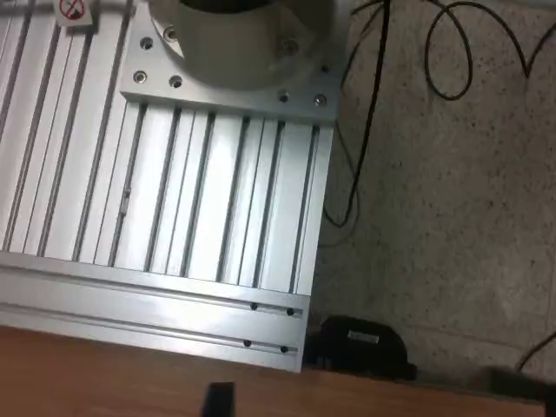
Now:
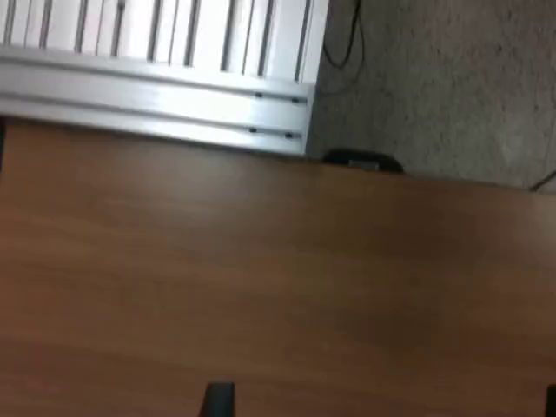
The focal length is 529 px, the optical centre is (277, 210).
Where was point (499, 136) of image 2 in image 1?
[498, 290]
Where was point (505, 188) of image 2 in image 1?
[512, 400]
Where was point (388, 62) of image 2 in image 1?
[383, 216]
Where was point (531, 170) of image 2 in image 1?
[534, 326]
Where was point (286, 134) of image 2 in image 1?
[281, 347]
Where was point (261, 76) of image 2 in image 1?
[256, 286]
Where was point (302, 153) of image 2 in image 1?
[298, 370]
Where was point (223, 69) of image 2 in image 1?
[219, 278]
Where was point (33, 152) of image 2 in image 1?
[20, 353]
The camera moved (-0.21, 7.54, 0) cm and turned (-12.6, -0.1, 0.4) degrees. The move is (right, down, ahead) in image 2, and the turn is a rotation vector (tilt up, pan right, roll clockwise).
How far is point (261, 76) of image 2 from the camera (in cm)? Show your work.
In image 1: (256, 286)
Lens distortion: small
With the camera's turn undone = (256, 286) rotated by (12.6, 0.1, -0.4) degrees = (257, 169)
Shift in y = 169 - 76 = 93 px
Pixels from centre = 169 - 210 = -41 px
Depth = (focal length * move down - pixels from centre * move ahead) / shift = (529 * 7.54 - (-41) * 0) / 93 = (3988.66 - 0) / 93 = 3988.66 / 93 = 42.9 cm
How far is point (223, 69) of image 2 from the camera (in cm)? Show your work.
In image 1: (219, 278)
Lens distortion: small
With the camera's turn undone = (219, 278) rotated by (12.6, 0.1, -0.4) degrees = (220, 162)
Shift in y = 162 - 69 = 93 px
Pixels from centre = 162 - 210 = -48 px
Depth = (focal length * move down - pixels from centre * move ahead) / shift = (529 * 7.54 - (-48) * 0) / 93 = (3988.66 - 0) / 93 = 3988.66 / 93 = 42.9 cm
